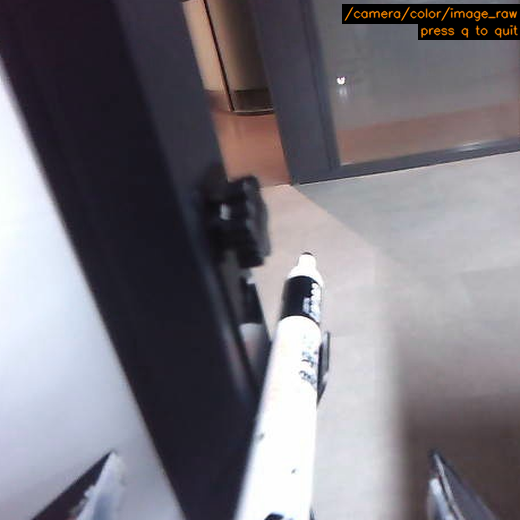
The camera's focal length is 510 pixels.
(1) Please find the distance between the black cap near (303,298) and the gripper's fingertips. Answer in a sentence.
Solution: From the fingertips, the distance to the black cap near (303,298) comes to 7.6 cm.
